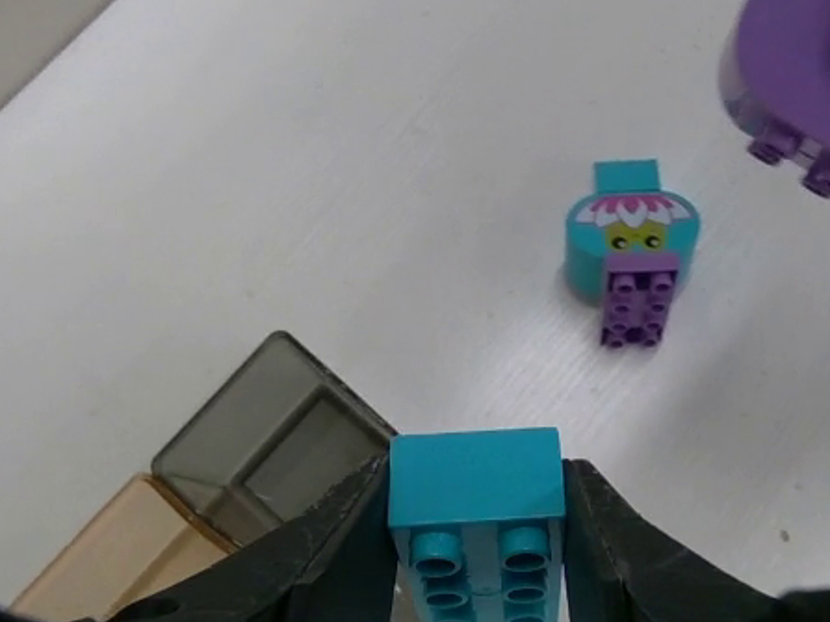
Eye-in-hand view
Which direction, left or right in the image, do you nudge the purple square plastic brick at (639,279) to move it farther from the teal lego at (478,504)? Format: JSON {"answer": "right"}
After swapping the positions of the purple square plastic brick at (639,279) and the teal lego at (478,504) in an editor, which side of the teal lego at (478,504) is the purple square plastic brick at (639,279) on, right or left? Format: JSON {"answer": "left"}
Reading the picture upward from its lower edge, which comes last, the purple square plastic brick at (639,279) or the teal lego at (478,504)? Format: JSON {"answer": "the purple square plastic brick"}
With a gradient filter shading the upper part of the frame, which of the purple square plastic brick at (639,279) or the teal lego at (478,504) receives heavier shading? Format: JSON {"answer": "the purple square plastic brick"}
